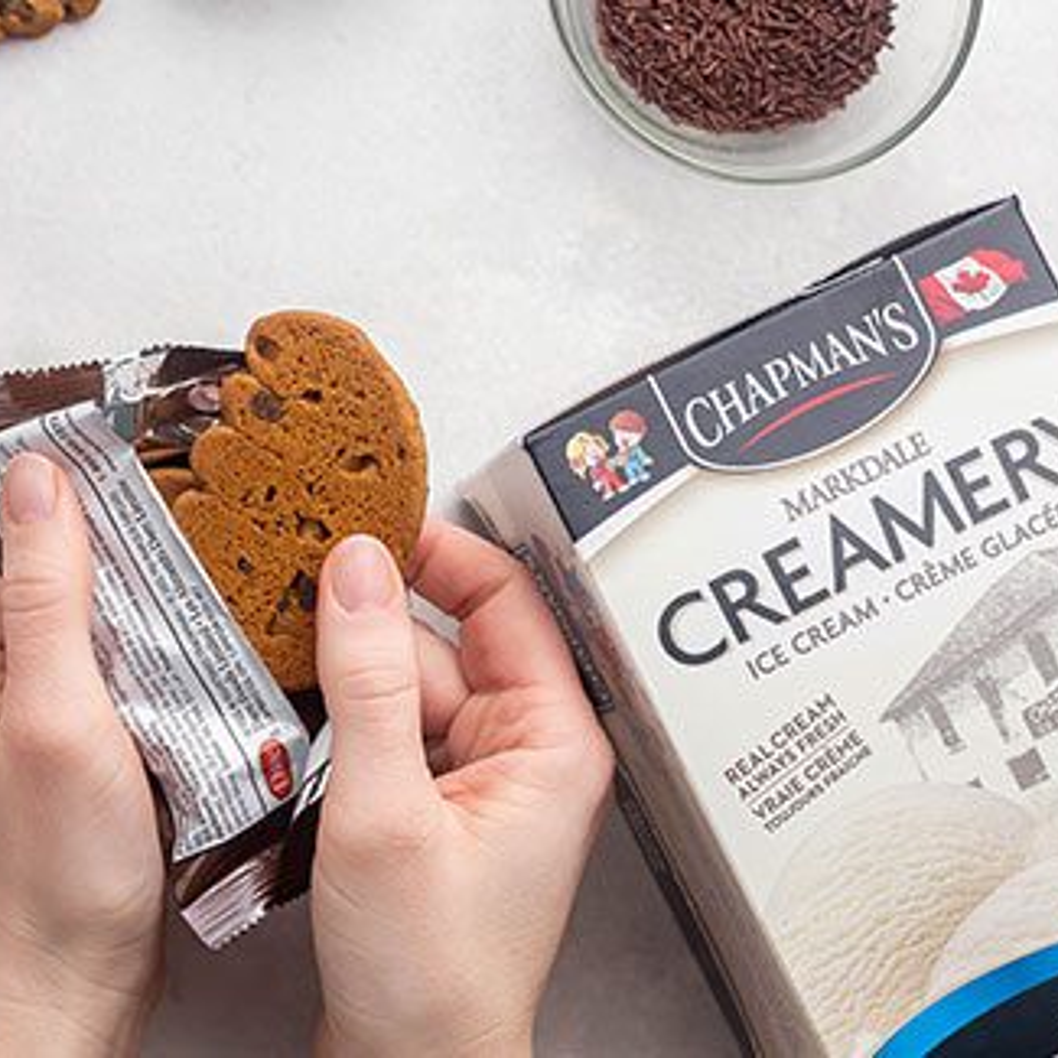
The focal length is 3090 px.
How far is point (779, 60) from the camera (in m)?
0.783
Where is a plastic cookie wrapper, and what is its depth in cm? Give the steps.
Position in the image: (164, 620)
Edges: (66, 366), (275, 906)
Size in pixels = √((275 - 66)² + (906 - 366)²) = 579 px
True size ≈ 12.8 cm
Depth = focal length · true size / size in pixels = 3090 · 12.8 / 579 = 68.3 cm
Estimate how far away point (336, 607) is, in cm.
67.6
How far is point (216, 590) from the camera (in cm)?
68.4
